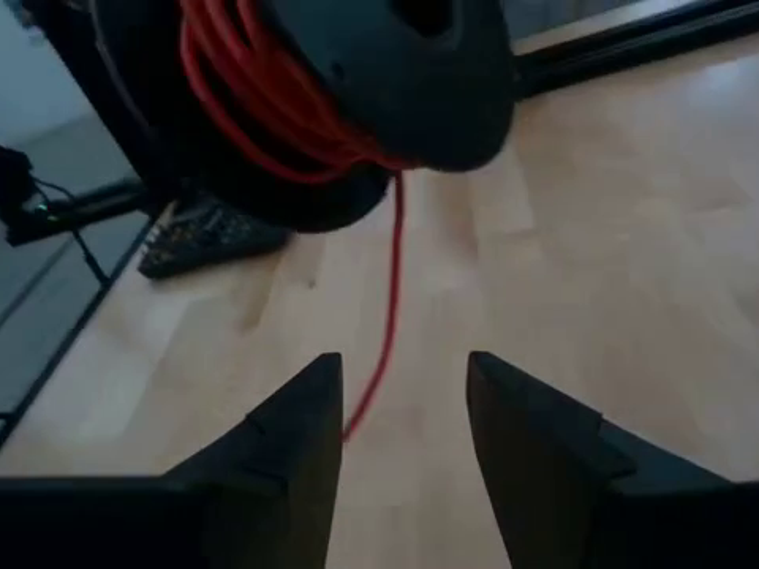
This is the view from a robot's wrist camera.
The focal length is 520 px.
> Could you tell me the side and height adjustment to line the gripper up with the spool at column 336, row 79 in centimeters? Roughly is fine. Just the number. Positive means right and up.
[-1, +6]
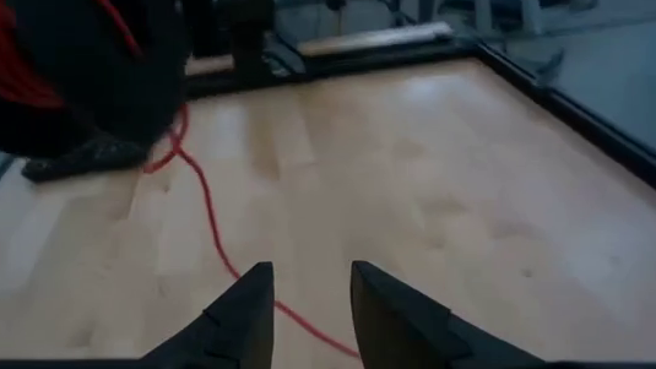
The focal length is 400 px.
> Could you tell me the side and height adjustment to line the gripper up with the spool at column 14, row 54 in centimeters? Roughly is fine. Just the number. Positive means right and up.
[-8, +6]
